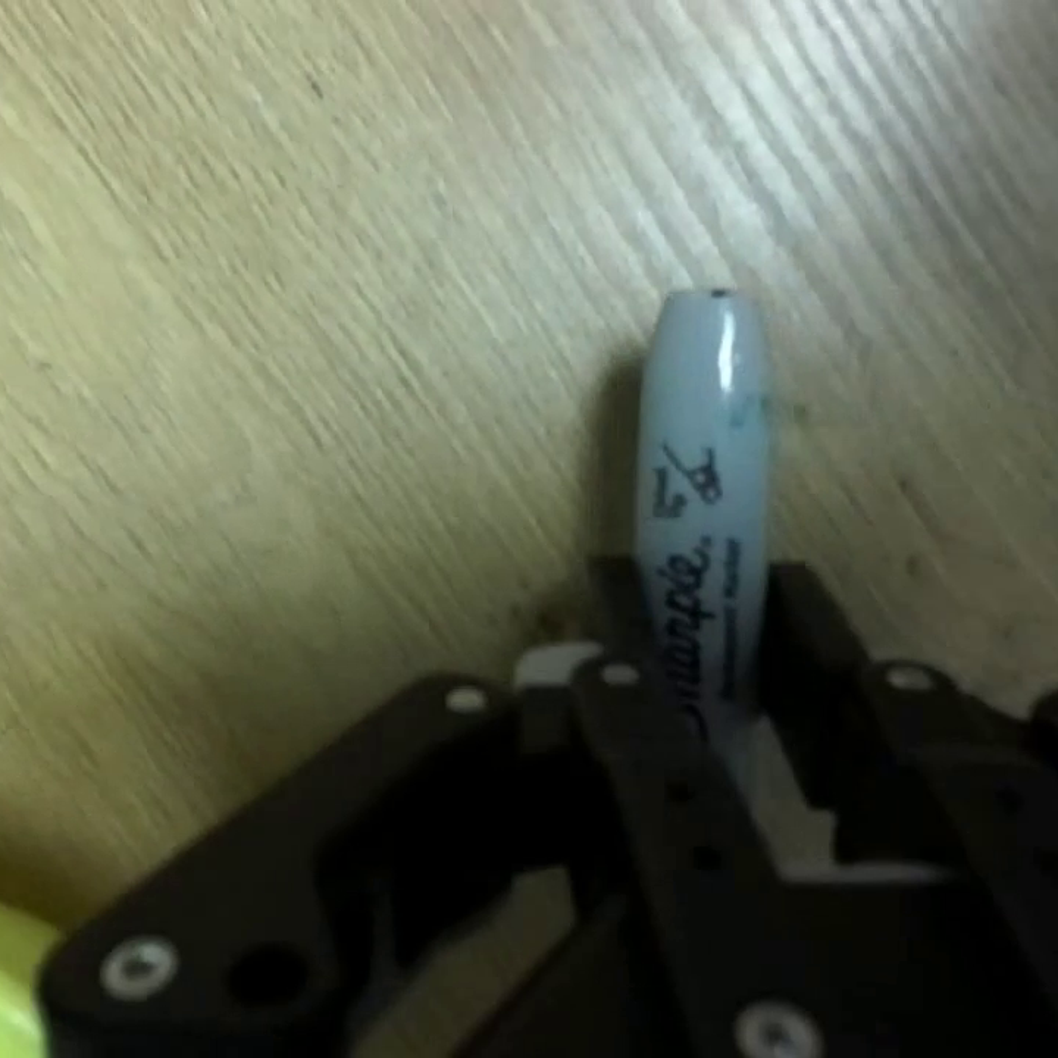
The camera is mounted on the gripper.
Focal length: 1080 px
> Which direction, left or right, would you tug the pen seen at (706, 501) to get it farther from the middle of the image?
a: right
b: left
a
> Would the test x < width / 2 evaluate to true for the pen seen at (706, 501)?
a: no
b: yes
a
